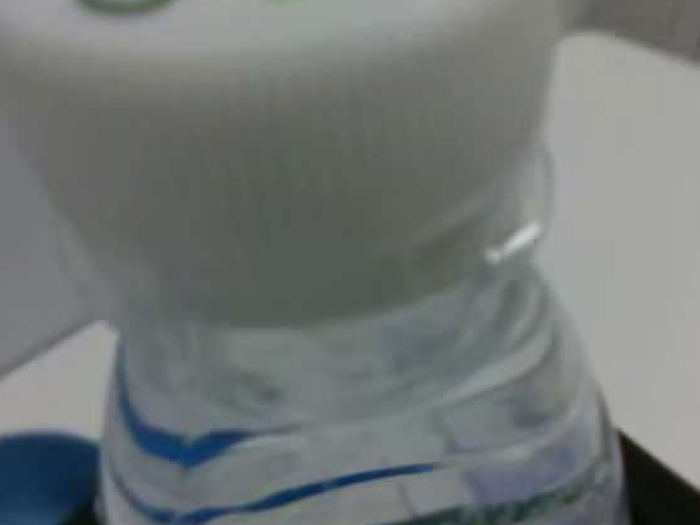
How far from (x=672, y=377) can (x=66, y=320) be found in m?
0.330

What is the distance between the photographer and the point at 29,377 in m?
0.389

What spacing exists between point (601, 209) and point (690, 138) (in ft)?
0.378

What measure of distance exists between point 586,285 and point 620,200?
8.9 cm

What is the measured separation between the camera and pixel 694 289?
16.73 inches

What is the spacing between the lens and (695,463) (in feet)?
1.111

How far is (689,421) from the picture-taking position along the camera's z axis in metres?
0.357

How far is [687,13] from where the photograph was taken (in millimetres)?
654

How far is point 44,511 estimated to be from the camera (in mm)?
330

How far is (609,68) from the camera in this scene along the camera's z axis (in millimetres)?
623

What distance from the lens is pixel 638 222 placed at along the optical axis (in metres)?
0.471

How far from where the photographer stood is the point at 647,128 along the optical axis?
553 millimetres

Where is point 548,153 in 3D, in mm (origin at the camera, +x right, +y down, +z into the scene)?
(135, -74, 522)

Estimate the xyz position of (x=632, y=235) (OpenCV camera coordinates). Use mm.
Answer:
(170, -16, 461)

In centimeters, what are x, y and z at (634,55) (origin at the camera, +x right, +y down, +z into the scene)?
(23.8, -17.4, 64.2)
